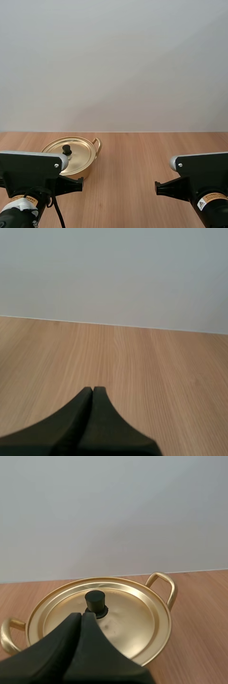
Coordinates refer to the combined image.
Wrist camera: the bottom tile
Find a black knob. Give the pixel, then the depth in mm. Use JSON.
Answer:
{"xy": [95, 600], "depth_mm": 219}

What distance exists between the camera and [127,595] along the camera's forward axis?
0.903ft

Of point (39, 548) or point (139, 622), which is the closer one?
point (139, 622)

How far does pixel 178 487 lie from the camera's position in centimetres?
36.7

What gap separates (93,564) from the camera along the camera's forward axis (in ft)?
1.41

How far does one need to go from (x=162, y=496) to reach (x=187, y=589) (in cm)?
18.4

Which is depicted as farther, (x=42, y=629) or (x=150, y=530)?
(x=150, y=530)

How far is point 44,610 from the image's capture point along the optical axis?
0.25m

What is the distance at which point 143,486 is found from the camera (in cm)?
35.9

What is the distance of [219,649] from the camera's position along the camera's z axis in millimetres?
270

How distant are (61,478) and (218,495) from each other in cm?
29.4

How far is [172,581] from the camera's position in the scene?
25.8 cm

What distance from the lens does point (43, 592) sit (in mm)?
399

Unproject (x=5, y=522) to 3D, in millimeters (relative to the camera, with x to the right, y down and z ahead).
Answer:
(-209, -91, 366)

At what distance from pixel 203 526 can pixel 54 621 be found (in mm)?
344

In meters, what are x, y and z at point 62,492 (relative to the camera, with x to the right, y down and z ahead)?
(-0.092, -0.139, 0.350)

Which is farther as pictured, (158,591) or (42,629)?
(158,591)

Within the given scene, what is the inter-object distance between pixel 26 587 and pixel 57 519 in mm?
164
